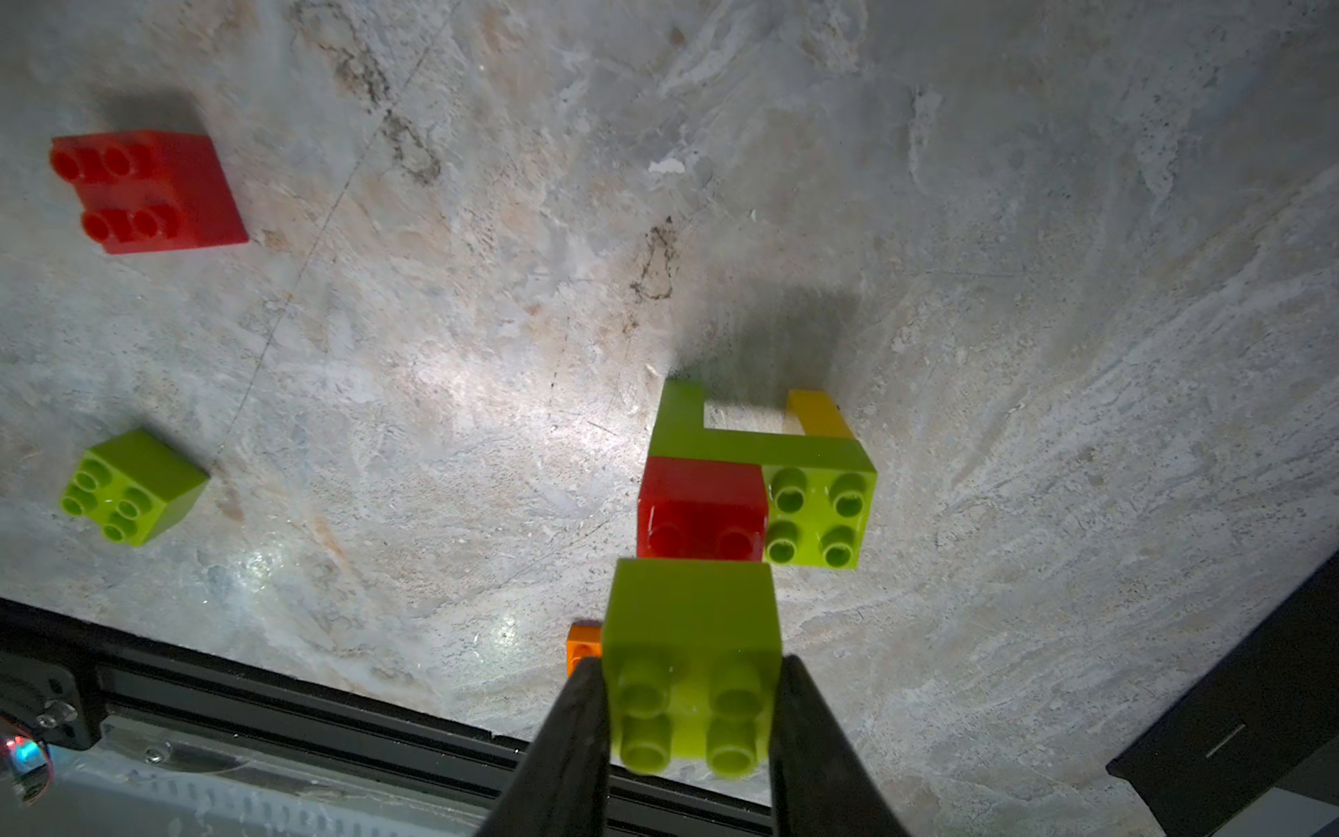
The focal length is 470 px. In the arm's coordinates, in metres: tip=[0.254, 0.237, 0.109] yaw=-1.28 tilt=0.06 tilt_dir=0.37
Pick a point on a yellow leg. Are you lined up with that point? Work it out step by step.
Yellow leg: pixel (815, 414)
Spot straight below the gripper: (685, 681)
Gap right in the picture ~ 0.044 m
Gap up in the picture ~ 0.021 m
Picture right, in the arm's axes = (cos(yaw), sin(yaw)) = (cos(-1.28), sin(-1.28)) = (0.287, -0.958)
Picture up, in the arm's axes = (-sin(yaw), cos(yaw)) = (0.958, 0.287)
Move = gap right * picture right + gap up * picture up = 0.044 * (0.287, -0.958) + 0.021 * (0.958, 0.287) = (0.033, -0.036) m
Target = tip + move = (0.254, 0.237) + (0.033, -0.036) = (0.287, 0.201) m
Length of the move = sqrt(0.033**2 + (-0.036)**2) = 0.049 m
Lined up (within 0.02 m)? 0.049 >= 0.02, so no
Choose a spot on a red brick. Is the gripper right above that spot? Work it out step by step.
Red brick: pixel (698, 501)
Spot straight below the gripper: (685, 681)
Gap right in the picture ~ 0.002 m
Gap up in the picture ~ 0.023 m
Picture right, in the arm's axes = (cos(yaw), sin(yaw)) = (cos(-1.28), sin(-1.28)) = (0.287, -0.958)
Picture up, in the arm's axes = (-sin(yaw), cos(yaw)) = (0.958, 0.287)
Move = gap right * picture right + gap up * picture up = 0.002 * (0.287, -0.958) + 0.023 * (0.958, 0.287) = (0.023, 0.005) m
Target = tip + move = (0.254, 0.237) + (0.023, 0.005) = (0.277, 0.242) m
Length of the move = sqrt(0.023**2 + 0.005**2) = 0.024 m
Lined up (within 0.02 m)? 0.024 >= 0.02, so no
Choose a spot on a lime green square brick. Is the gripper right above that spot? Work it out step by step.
Lime green square brick: pixel (693, 609)
Spot straight below the gripper: (685, 681)
Gap right in the picture ~ 0.001 m
Gap up in the picture ~ 0.021 m
Picture right, in the arm's axes = (cos(yaw), sin(yaw)) = (cos(-1.28), sin(-1.28)) = (0.287, -0.958)
Picture up, in the arm's axes = (-sin(yaw), cos(yaw)) = (0.958, 0.287)
Move = gap right * picture right + gap up * picture up = 0.001 * (0.287, -0.958) + 0.021 * (0.958, 0.287) = (0.020, 0.005) m
Target = tip + move = (0.254, 0.237) + (0.020, 0.005) = (0.274, 0.242) m
Length of the move = sqrt(0.020**2 + 0.005**2) = 0.021 m
Lined up (within 0.02 m)? 0.021 >= 0.02, so no
